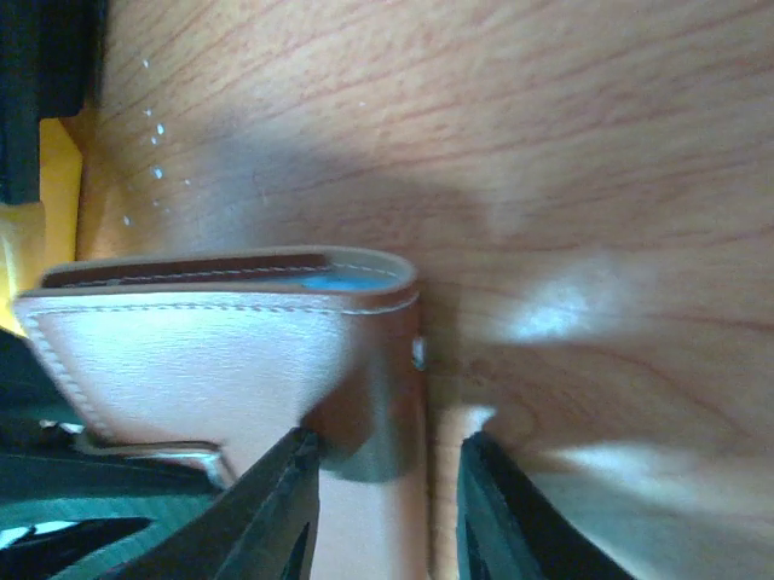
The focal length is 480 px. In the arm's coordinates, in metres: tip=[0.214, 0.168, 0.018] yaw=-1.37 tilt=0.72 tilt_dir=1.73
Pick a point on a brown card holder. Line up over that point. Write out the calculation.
Brown card holder: pixel (186, 359)
Where the gripper would land: (393, 448)
Offset right in the image ≈ -0.031 m
Offset up in the image ≈ 0.020 m
Image right, in the arm's axes = (cos(yaw), sin(yaw)) = (cos(-1.37), sin(-1.37)) = (0.199, -0.980)
Image up, in the arm's axes = (-sin(yaw), cos(yaw)) = (0.980, 0.199)
Move = offset right · image right + offset up · image up = -0.031 · (0.199, -0.980) + 0.020 · (0.980, 0.199) = (0.013, 0.034) m
New position = tip + move = (0.214, 0.168) + (0.013, 0.034) = (0.227, 0.202) m
Length of the move = √(0.013² + 0.034²) = 0.036 m
Lined up before the move (within 0.02 m)? 0.036 ≥ 0.02, so no
